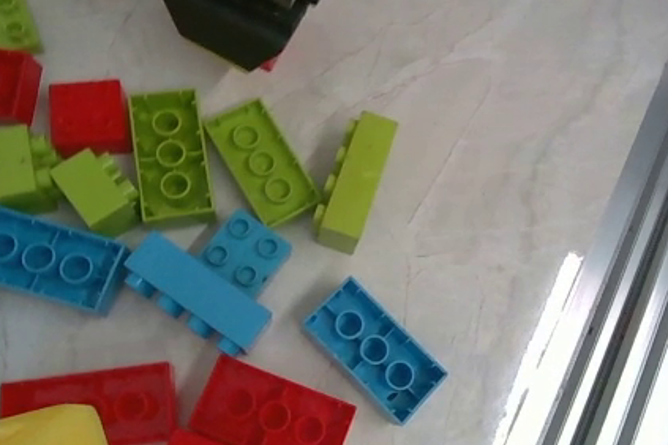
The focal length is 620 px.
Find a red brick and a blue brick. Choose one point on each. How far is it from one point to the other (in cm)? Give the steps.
Red brick: pixel (273, 412), depth ≈ 26.5 cm
Blue brick: pixel (373, 347), depth ≈ 28.7 cm
Difference in the image plane ≈ 4.7 cm
Depth difference = 28.7 − 26.5 = 2.2 cm
Straight-line distance = √(difference in the image plane² + depth difference²) = √(4.7² + 2.2²) = 5.2 cm
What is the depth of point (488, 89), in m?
0.36
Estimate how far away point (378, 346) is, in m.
0.29
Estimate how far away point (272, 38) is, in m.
0.26
